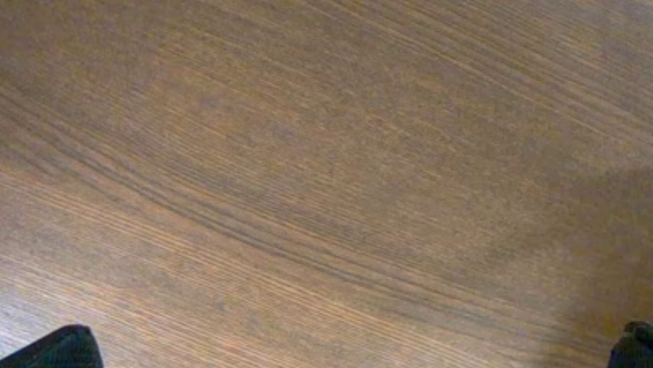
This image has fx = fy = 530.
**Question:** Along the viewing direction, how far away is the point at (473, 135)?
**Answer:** 35.6 centimetres

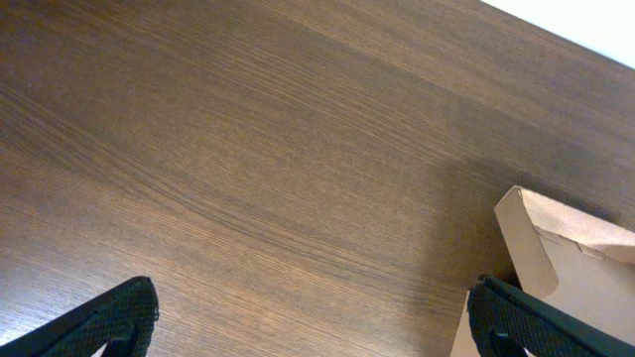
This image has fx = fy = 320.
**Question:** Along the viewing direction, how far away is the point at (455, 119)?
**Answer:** 41.6 centimetres

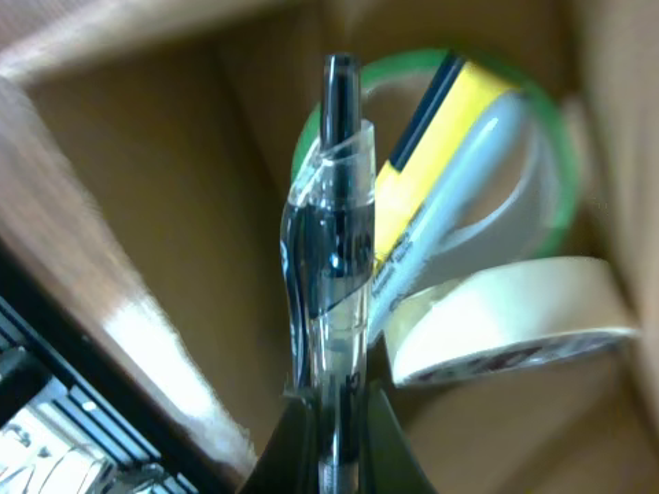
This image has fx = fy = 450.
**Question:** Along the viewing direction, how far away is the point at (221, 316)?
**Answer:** 15.2 centimetres

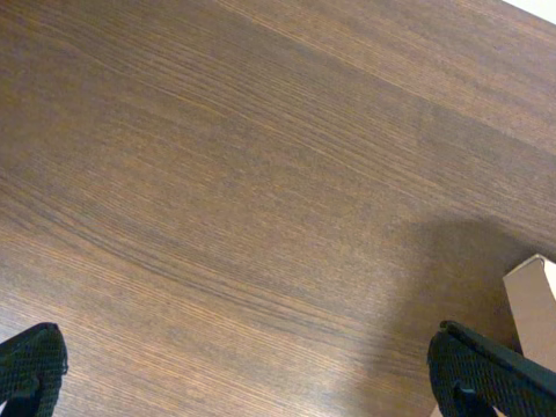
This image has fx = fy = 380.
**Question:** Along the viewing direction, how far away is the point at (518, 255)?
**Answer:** 40.0 centimetres

